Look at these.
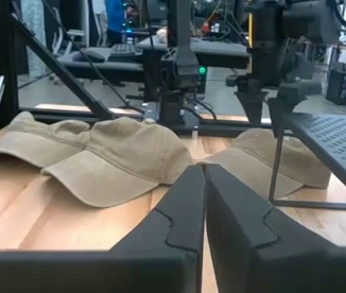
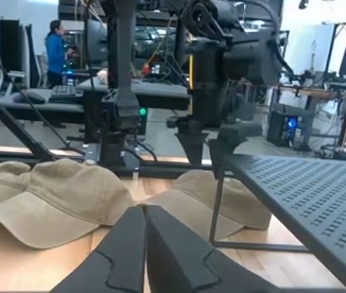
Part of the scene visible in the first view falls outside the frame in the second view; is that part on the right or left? left
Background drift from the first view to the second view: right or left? left
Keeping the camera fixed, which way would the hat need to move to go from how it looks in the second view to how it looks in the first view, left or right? right
